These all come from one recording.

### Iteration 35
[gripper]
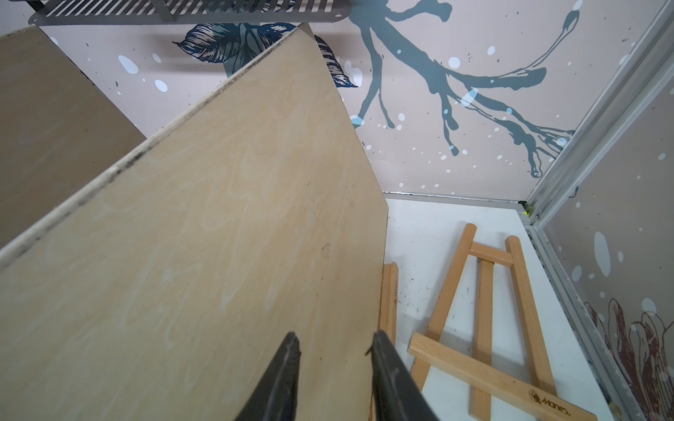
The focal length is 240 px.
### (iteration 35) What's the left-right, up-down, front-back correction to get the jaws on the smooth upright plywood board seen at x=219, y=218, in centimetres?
6.6 cm to the left, then 2.4 cm up, then 5.2 cm forward


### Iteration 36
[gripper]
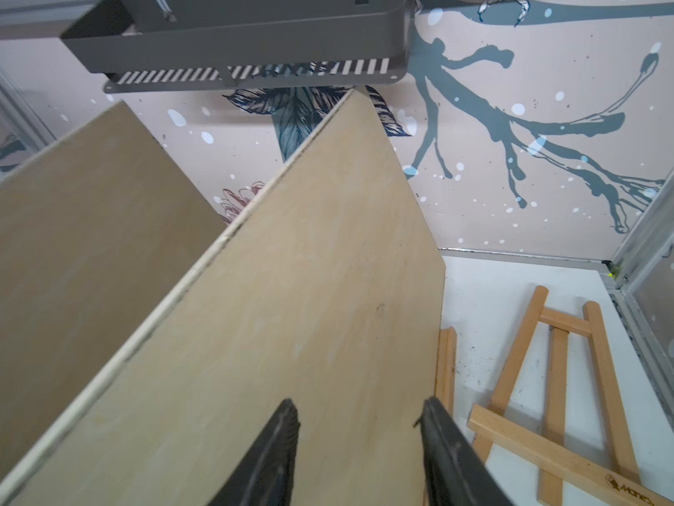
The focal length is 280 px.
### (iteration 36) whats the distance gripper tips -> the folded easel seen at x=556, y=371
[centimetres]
Approximately 41.1 cm

